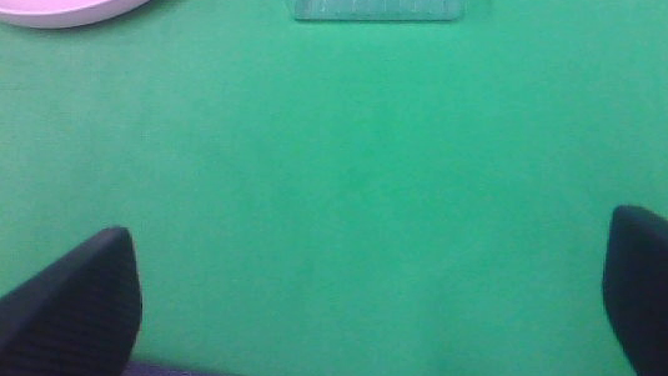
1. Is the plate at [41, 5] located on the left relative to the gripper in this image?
Yes.
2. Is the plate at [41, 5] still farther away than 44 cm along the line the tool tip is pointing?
No.
